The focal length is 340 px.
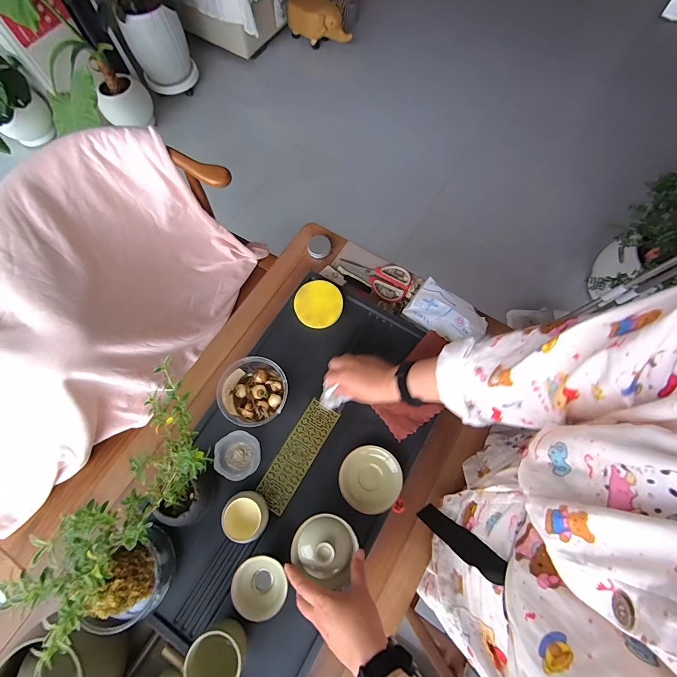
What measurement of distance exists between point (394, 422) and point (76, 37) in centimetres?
207.4

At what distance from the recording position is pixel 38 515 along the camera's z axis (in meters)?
0.88

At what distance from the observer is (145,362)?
0.86 meters

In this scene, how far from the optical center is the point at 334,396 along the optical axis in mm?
621

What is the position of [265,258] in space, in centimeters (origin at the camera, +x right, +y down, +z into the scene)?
(-24.2, -26.5, 111.1)

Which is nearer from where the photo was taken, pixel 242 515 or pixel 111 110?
pixel 242 515

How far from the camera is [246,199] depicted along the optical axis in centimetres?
226.6

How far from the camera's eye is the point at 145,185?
0.88m

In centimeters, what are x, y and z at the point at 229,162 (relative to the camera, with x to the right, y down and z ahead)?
(-72.0, -115.5, 218.6)

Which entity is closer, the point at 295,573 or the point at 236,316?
the point at 295,573

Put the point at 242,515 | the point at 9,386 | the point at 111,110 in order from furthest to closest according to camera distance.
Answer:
the point at 111,110, the point at 9,386, the point at 242,515

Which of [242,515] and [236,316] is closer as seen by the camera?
[242,515]

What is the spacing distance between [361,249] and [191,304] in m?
0.53

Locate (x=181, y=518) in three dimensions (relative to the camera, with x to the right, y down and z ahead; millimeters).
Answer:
(-242, 276, 522)

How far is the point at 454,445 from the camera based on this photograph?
662mm

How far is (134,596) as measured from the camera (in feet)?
1.54

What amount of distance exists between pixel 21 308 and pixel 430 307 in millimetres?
842

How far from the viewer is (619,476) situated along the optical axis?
22.6 centimetres

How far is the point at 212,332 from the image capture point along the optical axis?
1013 mm

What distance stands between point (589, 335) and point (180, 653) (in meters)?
0.69

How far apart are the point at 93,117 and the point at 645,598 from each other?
186.7cm

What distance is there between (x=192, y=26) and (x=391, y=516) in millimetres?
2761

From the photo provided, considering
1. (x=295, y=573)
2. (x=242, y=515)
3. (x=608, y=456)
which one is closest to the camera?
(x=608, y=456)
